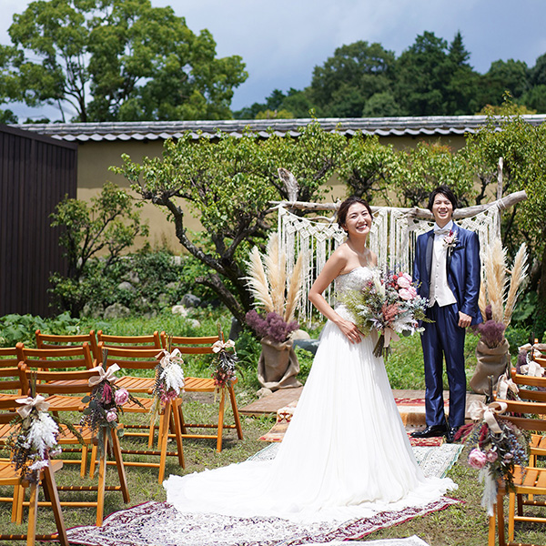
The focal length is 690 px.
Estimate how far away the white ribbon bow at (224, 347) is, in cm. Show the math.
Endpoints: (212, 347), (235, 344)
Real span ≈ 18.5 cm
Span in the image = √((235 - 212)² + (347 - 344)²) = 23 px
Distance = focal length · real span / span in the image = 690 · 18.5 / 23 = 555.0 cm
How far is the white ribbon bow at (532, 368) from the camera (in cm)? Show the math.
Endpoints: (520, 366), (544, 371)
Real span ≈ 15.6 cm
Span in the image = √((544 - 520)² + (371 - 366)²) = 25 px
Distance = focal length · real span / span in the image = 690 · 15.6 / 25 = 430.6 cm
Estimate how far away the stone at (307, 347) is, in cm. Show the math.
Endpoints: (293, 340), (317, 348)
Real span ≈ 32.3 cm
Span in the image = √((317 - 293)² + (348 - 340)²) = 25 px
Distance = focal length · real span / span in the image = 690 · 32.3 / 25 = 891.5 cm
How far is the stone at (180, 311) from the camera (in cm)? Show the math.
Endpoints: (171, 308), (188, 312)
Real span ≈ 30.4 cm
Span in the image = √((188 - 171)² + (312 - 308)²) = 17 px
Distance = focal length · real span / span in the image = 690 · 30.4 / 17 = 1233.9 cm
